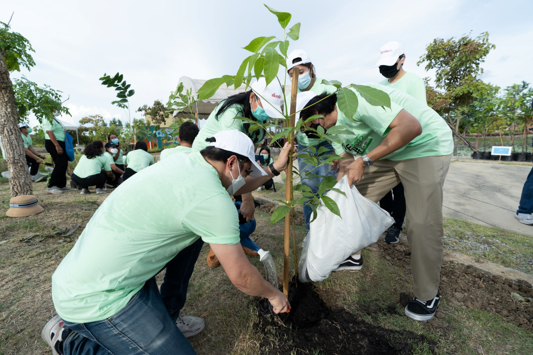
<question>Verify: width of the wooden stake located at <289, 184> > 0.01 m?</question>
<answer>Yes.</answer>
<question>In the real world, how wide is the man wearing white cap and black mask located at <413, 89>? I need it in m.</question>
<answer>0.43 m.</answer>
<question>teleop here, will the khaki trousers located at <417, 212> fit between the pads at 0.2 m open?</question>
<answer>No.</answer>
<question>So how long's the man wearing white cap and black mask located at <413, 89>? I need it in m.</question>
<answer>1.68 m.</answer>
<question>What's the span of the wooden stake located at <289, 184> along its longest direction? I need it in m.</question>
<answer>1.17 m.</answer>
